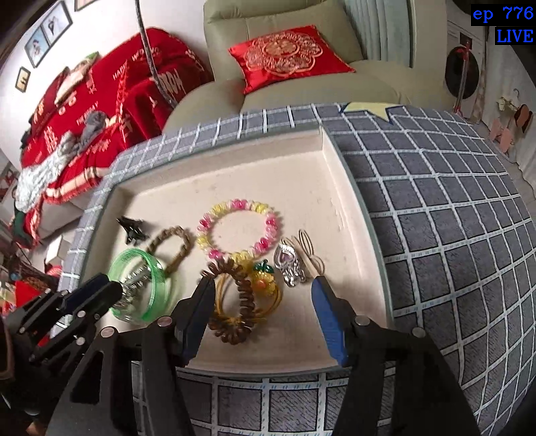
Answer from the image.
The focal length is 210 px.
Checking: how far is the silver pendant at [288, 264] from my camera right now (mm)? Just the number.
150
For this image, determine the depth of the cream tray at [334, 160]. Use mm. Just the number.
172
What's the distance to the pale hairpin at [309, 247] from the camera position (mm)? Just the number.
159
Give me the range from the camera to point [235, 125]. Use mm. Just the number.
291
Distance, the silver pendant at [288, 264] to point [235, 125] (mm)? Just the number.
242
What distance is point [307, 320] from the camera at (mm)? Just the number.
131
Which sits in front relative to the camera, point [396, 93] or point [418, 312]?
point [418, 312]
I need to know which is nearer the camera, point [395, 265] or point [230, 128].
point [395, 265]
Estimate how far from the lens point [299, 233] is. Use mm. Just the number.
166
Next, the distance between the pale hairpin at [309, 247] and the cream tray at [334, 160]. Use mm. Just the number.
83
